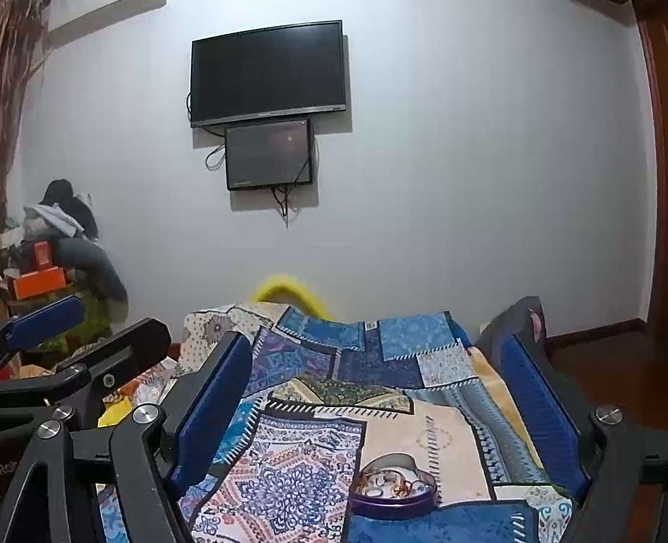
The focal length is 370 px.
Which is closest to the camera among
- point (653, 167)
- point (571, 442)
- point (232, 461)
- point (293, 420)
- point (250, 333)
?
point (571, 442)

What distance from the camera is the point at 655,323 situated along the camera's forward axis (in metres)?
1.557

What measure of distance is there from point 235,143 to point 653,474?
5.548 ft

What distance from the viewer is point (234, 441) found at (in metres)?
0.522

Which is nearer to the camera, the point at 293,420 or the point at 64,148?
the point at 293,420

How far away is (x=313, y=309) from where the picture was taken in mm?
1753

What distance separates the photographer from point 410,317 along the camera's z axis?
1.041 metres

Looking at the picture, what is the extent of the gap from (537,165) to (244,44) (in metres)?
1.508

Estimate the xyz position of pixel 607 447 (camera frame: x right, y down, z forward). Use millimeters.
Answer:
(70, 49, 70)

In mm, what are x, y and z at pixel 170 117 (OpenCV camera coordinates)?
(-823, -733, 1603)

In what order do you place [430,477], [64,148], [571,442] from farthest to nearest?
1. [64,148]
2. [430,477]
3. [571,442]

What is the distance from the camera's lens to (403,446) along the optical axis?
0.492 metres

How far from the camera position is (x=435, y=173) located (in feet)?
5.248

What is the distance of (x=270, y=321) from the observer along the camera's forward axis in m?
1.011

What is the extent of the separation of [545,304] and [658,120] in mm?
1246

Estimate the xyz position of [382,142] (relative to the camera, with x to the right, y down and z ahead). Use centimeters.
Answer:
(21.1, -57.1, 158.5)

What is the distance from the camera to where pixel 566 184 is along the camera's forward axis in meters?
1.570

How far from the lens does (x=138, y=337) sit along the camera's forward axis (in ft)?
0.457

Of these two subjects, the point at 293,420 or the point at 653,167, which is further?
the point at 653,167

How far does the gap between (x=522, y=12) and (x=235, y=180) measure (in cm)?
166.3

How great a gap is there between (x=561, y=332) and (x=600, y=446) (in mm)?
2068

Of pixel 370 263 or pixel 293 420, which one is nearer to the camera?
pixel 293 420

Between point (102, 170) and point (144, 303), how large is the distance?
747 mm
